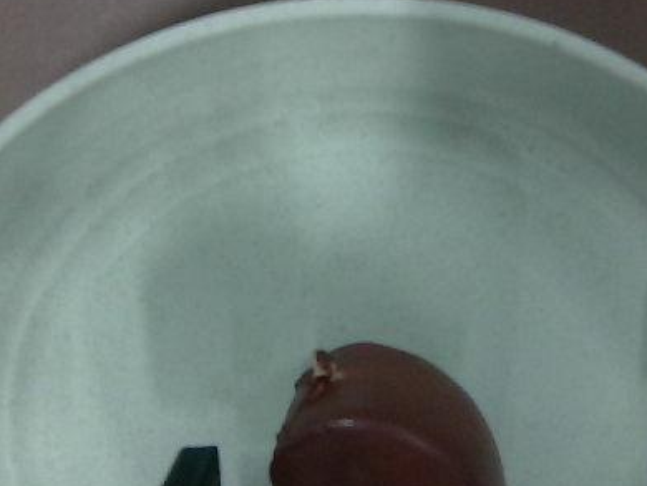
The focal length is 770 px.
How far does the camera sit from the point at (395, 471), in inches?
5.3

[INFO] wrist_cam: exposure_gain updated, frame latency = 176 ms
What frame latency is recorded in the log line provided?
The recorded frame latency is 176 ms.

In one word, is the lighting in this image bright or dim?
Dim

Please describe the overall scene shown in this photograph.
A smooth, reddish-brown rounded object rests on a pale, round dish with a raised rim. A small dark green piece, possibly part of the gripper, appears at the bottom edge beside it. A dull brownish surface is visible beyond the rim of the dish.

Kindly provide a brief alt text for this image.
Reddish-brown rounded object in a pale round dish

